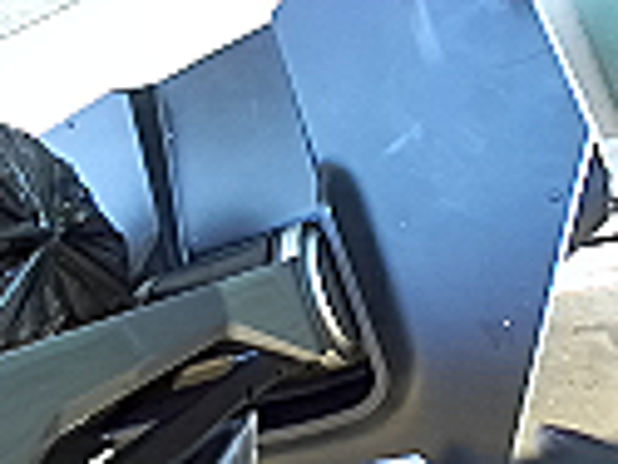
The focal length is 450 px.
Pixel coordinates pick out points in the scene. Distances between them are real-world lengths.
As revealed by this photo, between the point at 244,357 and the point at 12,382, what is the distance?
0.152 m

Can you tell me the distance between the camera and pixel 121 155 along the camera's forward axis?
547 mm

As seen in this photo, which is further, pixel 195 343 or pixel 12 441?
pixel 195 343

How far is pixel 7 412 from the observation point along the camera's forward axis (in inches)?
5.70

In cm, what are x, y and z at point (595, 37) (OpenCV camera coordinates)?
(37.0, -25.3, 55.5)

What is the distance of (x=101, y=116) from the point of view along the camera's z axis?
0.564 meters

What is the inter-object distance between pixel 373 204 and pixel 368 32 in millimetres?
167

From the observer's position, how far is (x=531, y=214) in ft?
1.124

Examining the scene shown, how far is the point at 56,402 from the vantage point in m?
0.159

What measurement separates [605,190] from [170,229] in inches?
17.22

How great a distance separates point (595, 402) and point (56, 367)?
0.695 metres

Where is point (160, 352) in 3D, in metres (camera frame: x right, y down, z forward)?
(-0.067, 0.055, 0.208)

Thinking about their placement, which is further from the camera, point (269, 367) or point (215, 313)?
point (269, 367)

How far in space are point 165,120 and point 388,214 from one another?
1.046 feet

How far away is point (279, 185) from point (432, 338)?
0.218 m

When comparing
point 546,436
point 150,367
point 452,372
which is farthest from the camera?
point 452,372

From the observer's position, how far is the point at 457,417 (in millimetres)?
351

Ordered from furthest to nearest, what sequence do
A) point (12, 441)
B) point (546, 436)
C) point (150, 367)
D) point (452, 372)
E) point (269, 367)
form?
point (452, 372) → point (269, 367) → point (150, 367) → point (12, 441) → point (546, 436)

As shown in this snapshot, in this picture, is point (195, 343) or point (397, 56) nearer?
point (195, 343)

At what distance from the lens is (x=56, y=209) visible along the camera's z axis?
313 mm

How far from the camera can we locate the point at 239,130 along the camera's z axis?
0.505 m

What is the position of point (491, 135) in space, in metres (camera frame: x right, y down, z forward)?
(0.151, -0.080, 0.361)

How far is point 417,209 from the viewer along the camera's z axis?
378 millimetres
